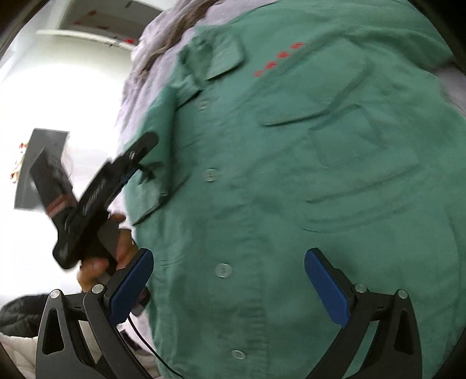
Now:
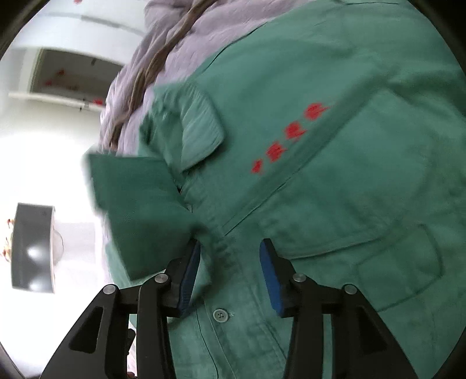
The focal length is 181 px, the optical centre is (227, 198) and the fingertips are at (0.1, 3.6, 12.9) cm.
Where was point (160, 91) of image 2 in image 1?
[200, 30]
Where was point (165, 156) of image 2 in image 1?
[196, 72]
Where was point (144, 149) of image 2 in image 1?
[180, 67]
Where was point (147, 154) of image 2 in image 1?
[182, 69]
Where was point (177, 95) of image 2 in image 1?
[215, 33]
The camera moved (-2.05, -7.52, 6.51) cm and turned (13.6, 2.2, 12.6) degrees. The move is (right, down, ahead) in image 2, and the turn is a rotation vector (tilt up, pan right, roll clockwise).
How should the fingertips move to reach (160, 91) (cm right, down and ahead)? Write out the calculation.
Same point in image 1: (200, 30)
Lens distortion: too large to triangulate
Depth ≈ 20.8 cm
Right of the camera ≈ -9.4 cm
Down from the camera ≈ -14.8 cm
Offset = (right, down, depth) - fingertips = (-9.4, -14.8, 20.8) - (0.1, 3.6, 12.9) = (-9.5, -18.4, 7.9) cm
Between the fingers? no
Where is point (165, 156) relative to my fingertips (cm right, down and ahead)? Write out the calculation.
Same point in image 1: (196, 72)
Lens distortion: too large to triangulate
Depth ≈ 22.1 cm
Right of the camera ≈ -8.1 cm
Down from the camera ≈ -5.5 cm
Offset = (right, down, depth) - fingertips = (-8.1, -5.5, 22.1) - (0.1, 3.6, 12.9) = (-8.2, -9.1, 9.2) cm
Between the fingers? no
